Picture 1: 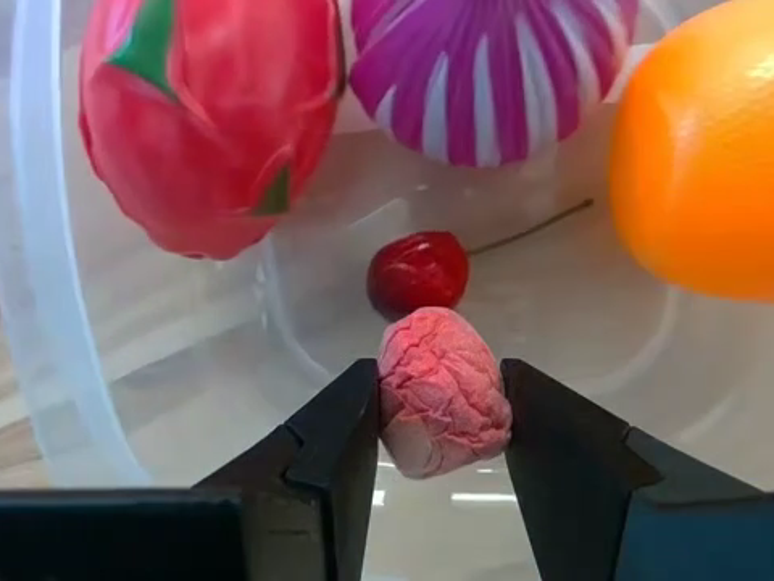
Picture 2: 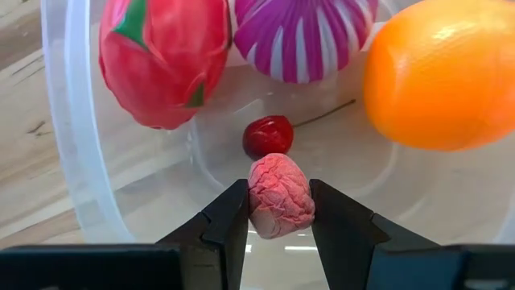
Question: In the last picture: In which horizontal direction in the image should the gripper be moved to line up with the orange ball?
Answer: right

